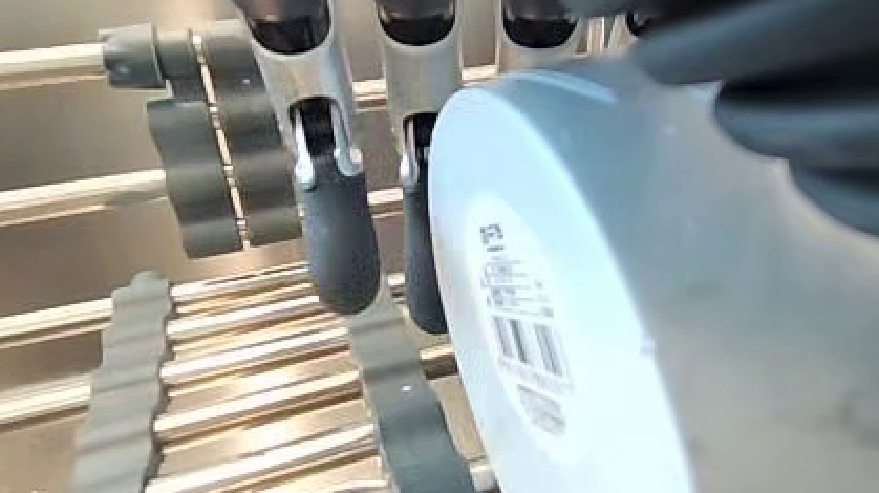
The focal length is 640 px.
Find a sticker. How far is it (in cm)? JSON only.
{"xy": [517, 290], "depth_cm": 7.9}
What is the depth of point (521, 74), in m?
0.077
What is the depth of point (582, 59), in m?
0.076
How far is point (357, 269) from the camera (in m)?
0.133
